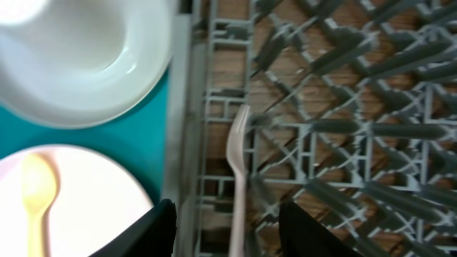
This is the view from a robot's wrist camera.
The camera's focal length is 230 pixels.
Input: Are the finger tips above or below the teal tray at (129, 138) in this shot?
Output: Below.
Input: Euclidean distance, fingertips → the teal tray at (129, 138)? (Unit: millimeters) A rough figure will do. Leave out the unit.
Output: 159
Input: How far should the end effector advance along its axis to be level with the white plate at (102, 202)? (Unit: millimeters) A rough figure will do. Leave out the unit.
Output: 95
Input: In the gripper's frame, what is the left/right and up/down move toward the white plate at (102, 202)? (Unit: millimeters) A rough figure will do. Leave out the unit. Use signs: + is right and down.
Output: (-117, 83)
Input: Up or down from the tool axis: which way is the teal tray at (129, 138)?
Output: down
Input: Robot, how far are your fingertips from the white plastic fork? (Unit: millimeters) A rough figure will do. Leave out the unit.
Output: 95
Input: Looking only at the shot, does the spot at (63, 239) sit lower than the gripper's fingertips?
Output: Yep.
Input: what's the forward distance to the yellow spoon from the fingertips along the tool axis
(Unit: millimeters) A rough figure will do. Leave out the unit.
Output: 98
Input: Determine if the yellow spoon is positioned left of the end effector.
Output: Yep.
